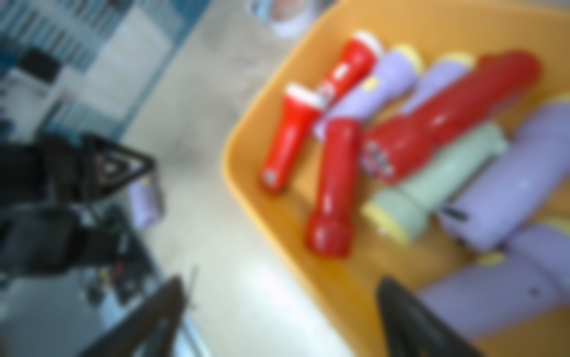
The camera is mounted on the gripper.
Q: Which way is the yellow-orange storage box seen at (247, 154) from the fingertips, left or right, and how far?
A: 5 cm left
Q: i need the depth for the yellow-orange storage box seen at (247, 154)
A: 25 cm
